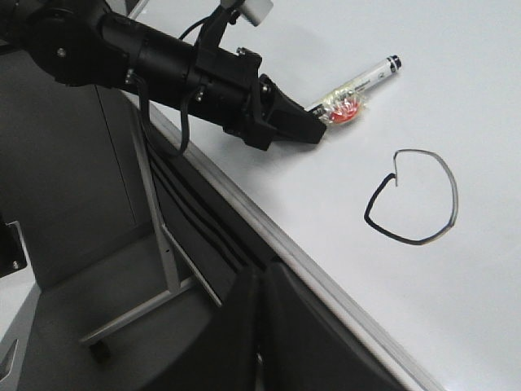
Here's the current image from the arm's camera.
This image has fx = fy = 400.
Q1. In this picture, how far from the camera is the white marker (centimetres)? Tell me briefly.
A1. Roughly 38.2 centimetres from the viewpoint.

